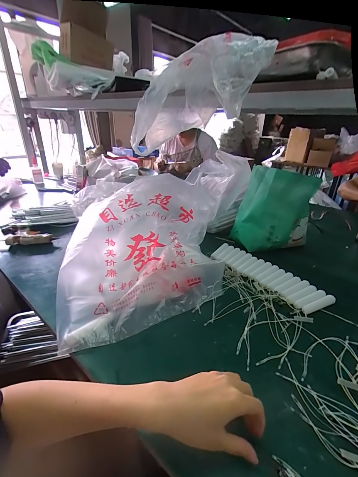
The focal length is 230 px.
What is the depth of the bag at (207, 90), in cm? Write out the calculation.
Endpoints: (135, 112), (274, 53)
True size ≈ 33.6 cm
Size in the image = sqrt((274 - 135)^2 + (112 - 53)^2) = 151 px
Distance from the camera = focal length * true size / size in the image = 230 * 33.6 / 151 = 51.2 cm
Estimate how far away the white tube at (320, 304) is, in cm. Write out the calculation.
Endpoints: (302, 312), (334, 297)
True size ≈ 7.5 cm
Size in the image = sqrt((334 - 302)^2 + (312 - 297)^2) = 35 px
Distance from the camera = focal length * true size / size in the image = 230 * 7.5 / 35 = 49.3 cm
